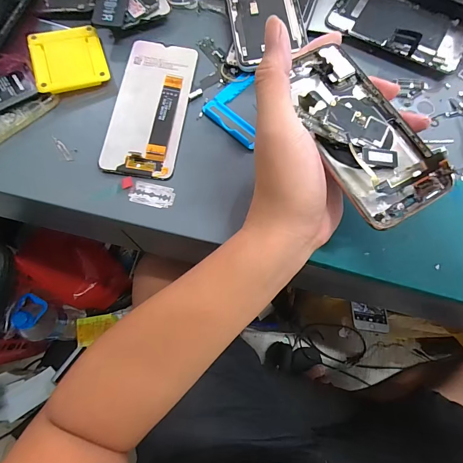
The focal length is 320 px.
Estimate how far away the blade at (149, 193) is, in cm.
29.7
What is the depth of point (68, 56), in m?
0.326
